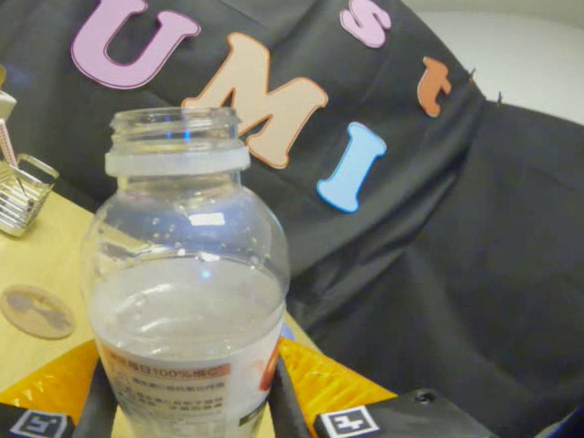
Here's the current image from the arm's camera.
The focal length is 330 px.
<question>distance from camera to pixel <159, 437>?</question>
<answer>About 0.093 meters</answer>
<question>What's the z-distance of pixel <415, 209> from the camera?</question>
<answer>About 1.104 meters</answer>
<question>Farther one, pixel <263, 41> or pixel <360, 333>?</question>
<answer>Pixel <360, 333></answer>
